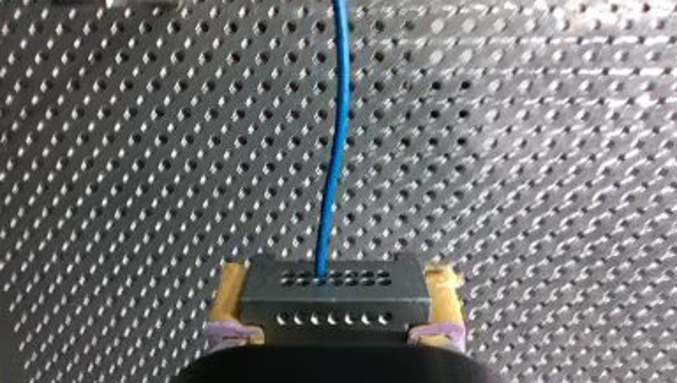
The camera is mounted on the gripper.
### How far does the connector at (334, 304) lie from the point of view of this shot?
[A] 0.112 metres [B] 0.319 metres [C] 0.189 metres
A

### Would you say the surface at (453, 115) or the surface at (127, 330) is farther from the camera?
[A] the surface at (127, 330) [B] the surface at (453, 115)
A

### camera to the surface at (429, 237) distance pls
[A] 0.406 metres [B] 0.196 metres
A

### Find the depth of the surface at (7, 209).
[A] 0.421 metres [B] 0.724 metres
A

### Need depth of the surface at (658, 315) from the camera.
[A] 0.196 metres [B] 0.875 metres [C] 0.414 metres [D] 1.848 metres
C

